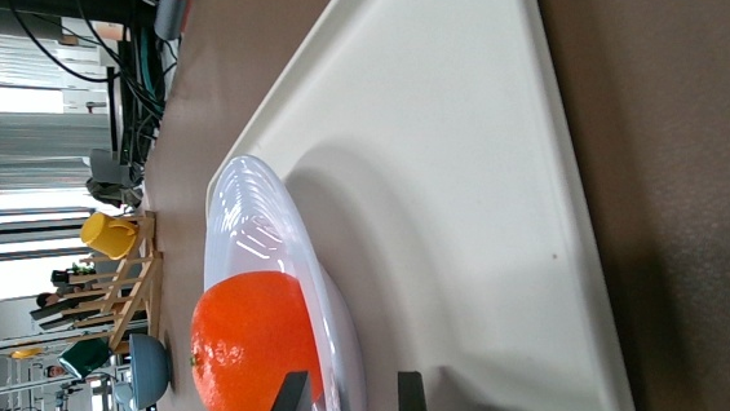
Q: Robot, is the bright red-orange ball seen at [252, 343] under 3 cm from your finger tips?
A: No.
